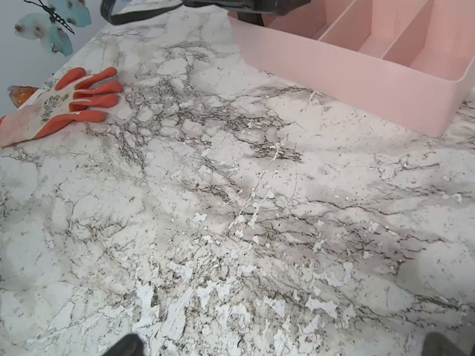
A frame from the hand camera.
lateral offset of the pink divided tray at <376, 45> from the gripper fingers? Around 0.129 m to the right.
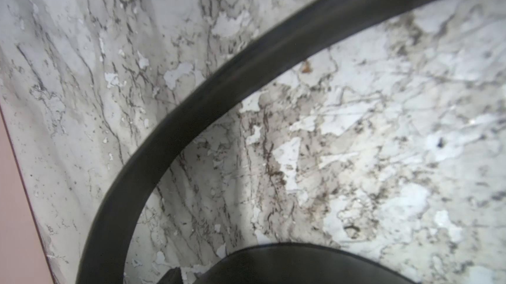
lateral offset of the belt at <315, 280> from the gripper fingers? Around 0.027 m to the right.
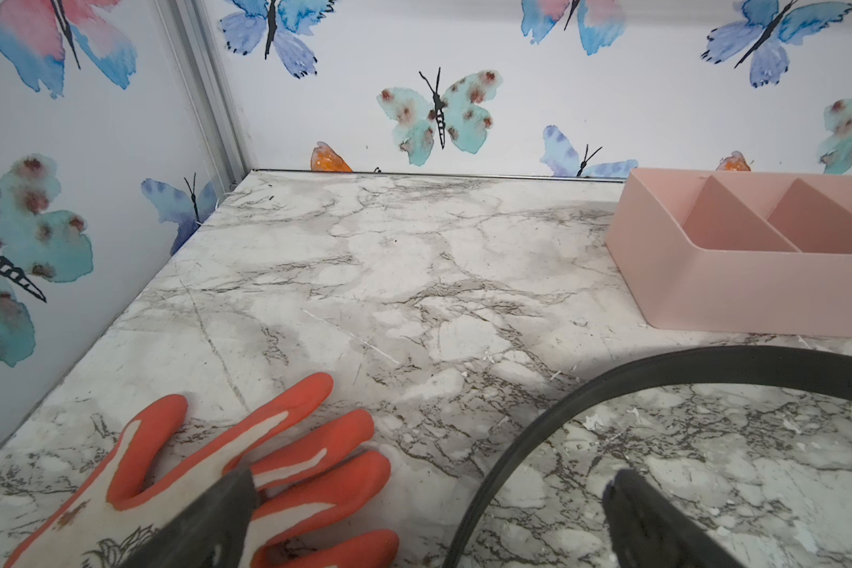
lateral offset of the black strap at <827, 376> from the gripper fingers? Around 0.259 m to the right.
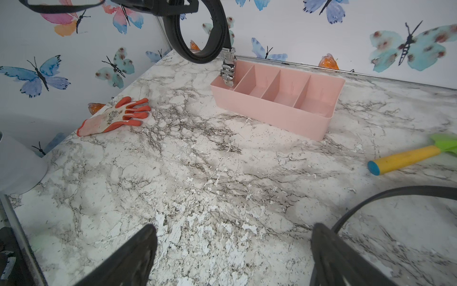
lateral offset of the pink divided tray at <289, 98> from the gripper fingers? Around 0.155 m to the right.
